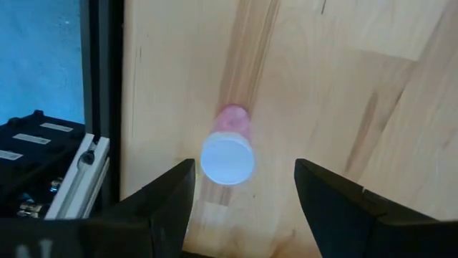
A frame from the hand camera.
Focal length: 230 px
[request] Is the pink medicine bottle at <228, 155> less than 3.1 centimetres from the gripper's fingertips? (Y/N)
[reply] Y
